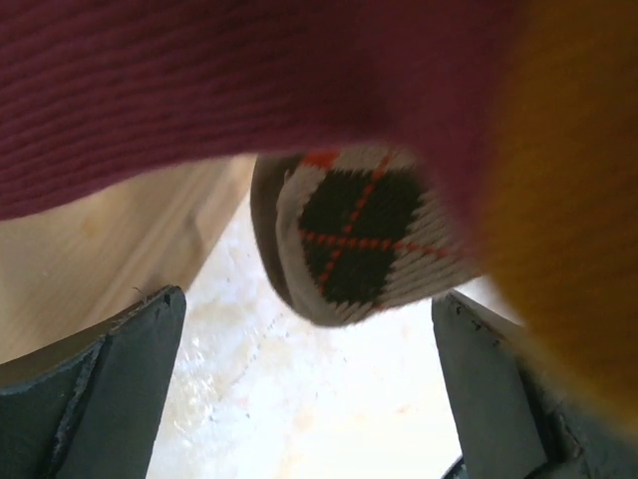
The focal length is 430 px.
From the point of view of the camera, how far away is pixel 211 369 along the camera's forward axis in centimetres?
21.4

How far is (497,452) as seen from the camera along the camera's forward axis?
0.099 meters

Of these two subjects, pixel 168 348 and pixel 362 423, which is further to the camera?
pixel 362 423

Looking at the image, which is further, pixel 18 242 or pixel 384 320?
pixel 384 320

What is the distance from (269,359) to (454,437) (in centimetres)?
19.0

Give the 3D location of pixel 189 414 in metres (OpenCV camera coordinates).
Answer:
(-0.062, 0.084, 0.203)

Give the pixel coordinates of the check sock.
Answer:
(365, 239)

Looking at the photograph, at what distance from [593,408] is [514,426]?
2.8 cm

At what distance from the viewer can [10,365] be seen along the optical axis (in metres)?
0.080

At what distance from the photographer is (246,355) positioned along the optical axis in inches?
8.98

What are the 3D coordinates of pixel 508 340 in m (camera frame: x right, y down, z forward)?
(0.042, 0.023, 0.097)

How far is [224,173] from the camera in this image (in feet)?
0.774

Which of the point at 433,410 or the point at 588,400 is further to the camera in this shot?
the point at 433,410

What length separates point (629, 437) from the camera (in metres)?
0.059

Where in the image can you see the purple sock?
[126, 90]

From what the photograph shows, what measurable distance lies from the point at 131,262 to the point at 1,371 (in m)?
0.122

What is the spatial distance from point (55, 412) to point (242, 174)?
0.182 m

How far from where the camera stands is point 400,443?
11.67 inches

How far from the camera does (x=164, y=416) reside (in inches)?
7.69
